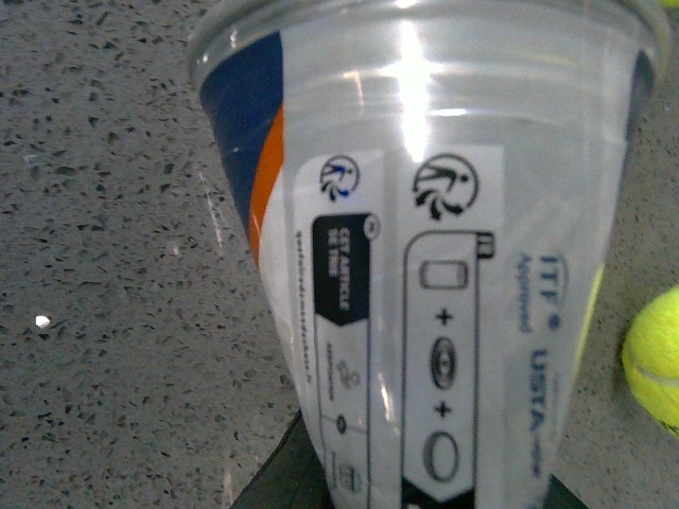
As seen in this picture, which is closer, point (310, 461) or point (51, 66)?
point (310, 461)

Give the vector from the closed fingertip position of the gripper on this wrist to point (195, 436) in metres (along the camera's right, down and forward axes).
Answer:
(-0.053, 0.033, 0.032)

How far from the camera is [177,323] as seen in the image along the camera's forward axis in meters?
0.13

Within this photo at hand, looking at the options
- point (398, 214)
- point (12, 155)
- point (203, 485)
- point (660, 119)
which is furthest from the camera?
point (660, 119)

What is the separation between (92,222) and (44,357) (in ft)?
0.13

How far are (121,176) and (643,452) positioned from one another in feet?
0.82

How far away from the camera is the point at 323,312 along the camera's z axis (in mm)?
59

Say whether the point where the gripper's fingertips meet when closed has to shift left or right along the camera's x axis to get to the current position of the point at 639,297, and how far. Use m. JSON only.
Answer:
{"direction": "right", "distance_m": 0.131}

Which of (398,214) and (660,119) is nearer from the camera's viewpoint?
(398,214)

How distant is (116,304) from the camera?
0.12 meters

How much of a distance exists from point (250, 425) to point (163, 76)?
4.43 inches

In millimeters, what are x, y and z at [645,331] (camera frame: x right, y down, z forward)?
(133, 31, 182)

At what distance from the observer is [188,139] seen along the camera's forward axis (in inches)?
5.06

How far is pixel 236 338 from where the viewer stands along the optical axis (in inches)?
5.35

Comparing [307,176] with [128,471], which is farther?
[128,471]

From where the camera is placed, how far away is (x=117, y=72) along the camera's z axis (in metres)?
0.12

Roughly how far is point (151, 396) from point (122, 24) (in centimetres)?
11.0

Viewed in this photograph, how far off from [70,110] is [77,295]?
0.05 meters

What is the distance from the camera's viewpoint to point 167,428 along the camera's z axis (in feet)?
0.42

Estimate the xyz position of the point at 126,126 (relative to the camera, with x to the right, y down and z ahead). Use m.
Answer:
(-0.062, -0.039, 0.123)

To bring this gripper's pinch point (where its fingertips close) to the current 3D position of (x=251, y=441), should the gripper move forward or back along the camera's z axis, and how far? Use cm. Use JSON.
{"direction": "forward", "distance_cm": 3.8}

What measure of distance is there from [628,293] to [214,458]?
18.7cm

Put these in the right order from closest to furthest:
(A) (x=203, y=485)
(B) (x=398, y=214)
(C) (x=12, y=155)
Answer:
(B) (x=398, y=214)
(C) (x=12, y=155)
(A) (x=203, y=485)

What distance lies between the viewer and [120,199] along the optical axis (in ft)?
0.40

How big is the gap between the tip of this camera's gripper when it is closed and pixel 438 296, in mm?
50

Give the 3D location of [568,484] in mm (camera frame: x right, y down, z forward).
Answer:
(103, 101, 188)

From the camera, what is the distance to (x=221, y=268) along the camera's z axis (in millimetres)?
133
